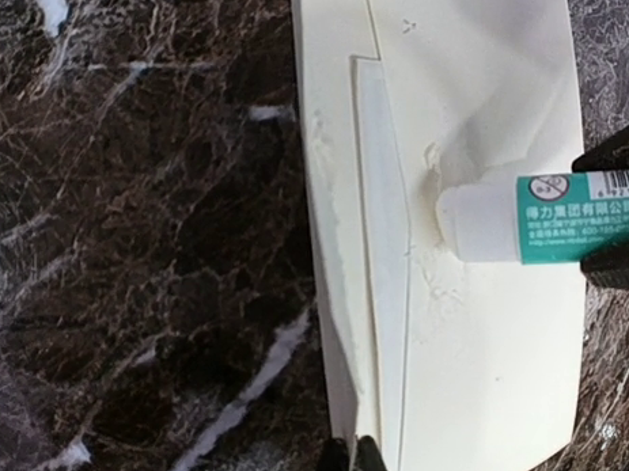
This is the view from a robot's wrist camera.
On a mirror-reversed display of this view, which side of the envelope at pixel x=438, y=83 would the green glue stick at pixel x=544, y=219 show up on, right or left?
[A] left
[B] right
A

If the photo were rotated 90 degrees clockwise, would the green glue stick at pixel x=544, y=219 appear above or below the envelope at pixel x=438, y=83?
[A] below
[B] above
A

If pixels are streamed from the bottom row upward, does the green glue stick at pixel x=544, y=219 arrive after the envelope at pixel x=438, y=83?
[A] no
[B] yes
A

